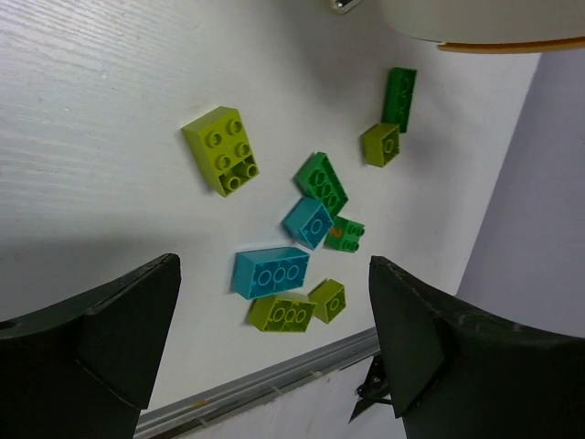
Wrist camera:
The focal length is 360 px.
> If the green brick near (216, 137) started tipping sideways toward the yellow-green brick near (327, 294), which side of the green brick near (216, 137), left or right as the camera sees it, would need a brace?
Right
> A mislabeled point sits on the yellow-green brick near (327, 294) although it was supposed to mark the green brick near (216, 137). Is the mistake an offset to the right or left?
Right
